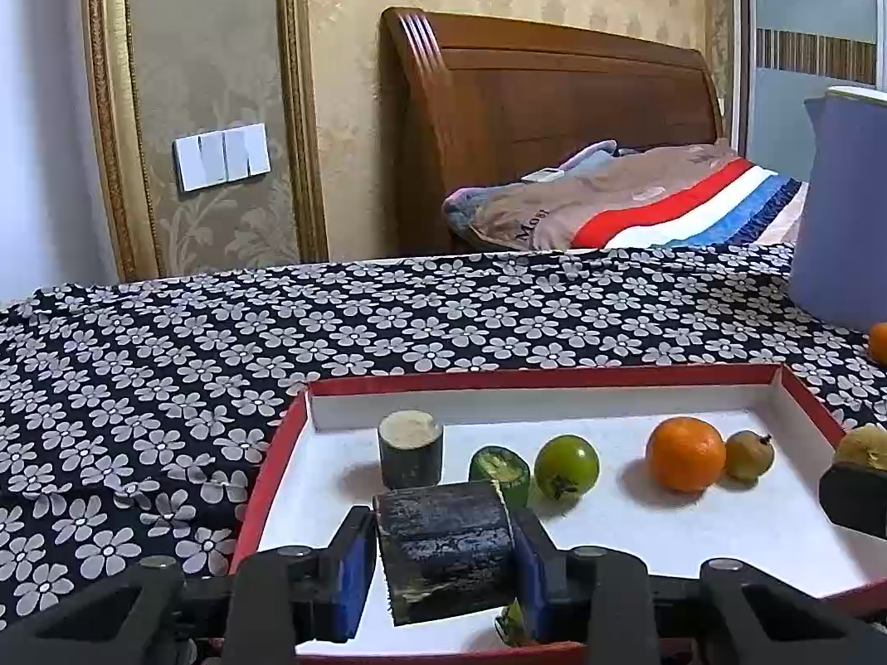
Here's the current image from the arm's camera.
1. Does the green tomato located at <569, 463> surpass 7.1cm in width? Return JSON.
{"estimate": false}
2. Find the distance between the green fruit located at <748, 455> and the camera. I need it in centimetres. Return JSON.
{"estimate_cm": 31.4}
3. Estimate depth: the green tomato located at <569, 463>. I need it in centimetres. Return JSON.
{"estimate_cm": 30.6}
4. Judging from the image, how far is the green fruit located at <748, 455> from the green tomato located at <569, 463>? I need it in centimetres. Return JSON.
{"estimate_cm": 10.7}
